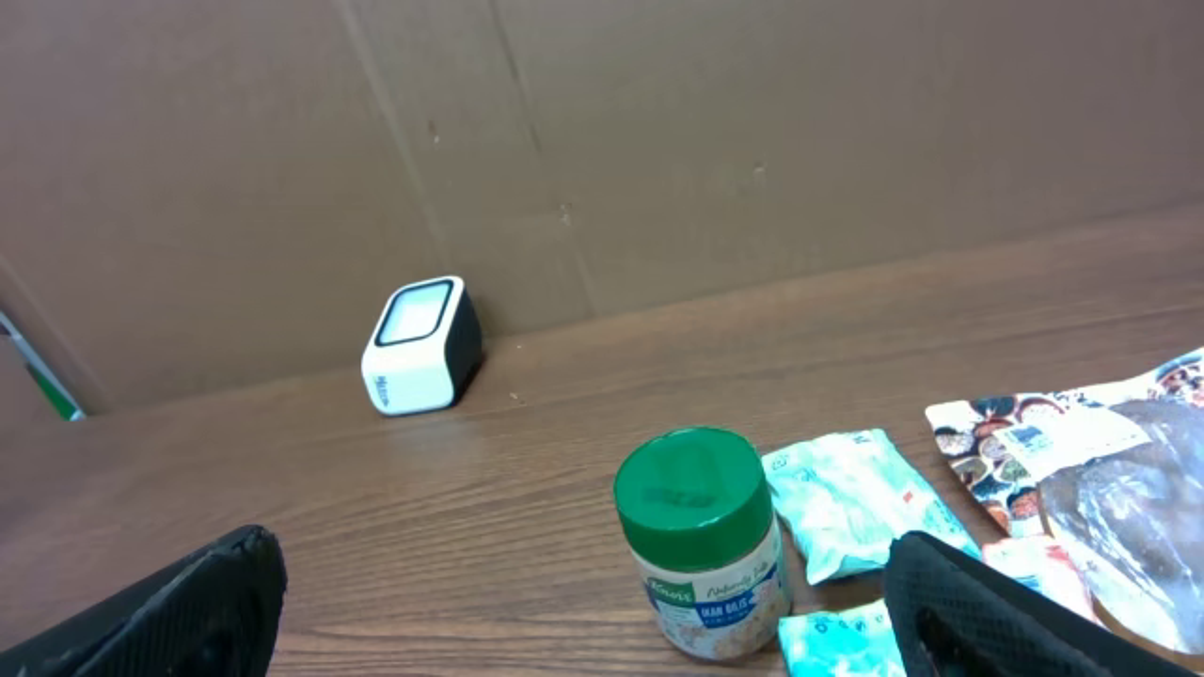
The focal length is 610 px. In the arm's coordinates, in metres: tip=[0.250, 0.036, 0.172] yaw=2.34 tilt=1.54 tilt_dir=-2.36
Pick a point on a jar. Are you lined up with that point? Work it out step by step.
Jar: at (691, 488)
Where the gripper would land if lowered vertically: below the picture
Offset right in the picture ~ 0.009 m
Offset up in the picture ~ 0.132 m
Picture right, in the arm's axes = (cos(yaw), sin(yaw)) = (cos(2.34), sin(2.34)) = (-0.696, 0.718)
Picture up, in the arm's axes = (-sin(yaw), cos(yaw)) = (-0.718, -0.696)
Move = offset right * picture right + offset up * picture up = 0.009 * (-0.696, 0.718) + 0.132 * (-0.718, -0.696) = (-0.101, -0.085) m
Goal = tip + move = (0.250, 0.036) + (-0.101, -0.085) = (0.149, -0.049) m
Length of the move = sqrt((-0.101)**2 + (-0.085)**2) = 0.132 m
Lined up (within 0.02 m)? 0.132 >= 0.02, so no
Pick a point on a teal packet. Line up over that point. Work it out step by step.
Teal packet: at (855, 497)
Where the gripper would land if lowered vertically: below the picture
Offset right in the picture ~ 0.084 m
Offset up in the picture ~ 0.165 m
Picture right, in the arm's axes = (cos(yaw), sin(yaw)) = (cos(2.34), sin(2.34)) = (-0.696, 0.718)
Picture up, in the arm's axes = (-sin(yaw), cos(yaw)) = (-0.718, -0.696)
Move = offset right * picture right + offset up * picture up = 0.084 * (-0.696, 0.718) + 0.165 * (-0.718, -0.696) = (-0.177, -0.055) m
Goal = tip + move = (0.250, 0.036) + (-0.177, -0.055) = (0.073, -0.019) m
Length of the move = sqrt((-0.177)**2 + (-0.055)**2) = 0.185 m
Lined up before the move (within 0.02 m)? 0.185 >= 0.02, so no
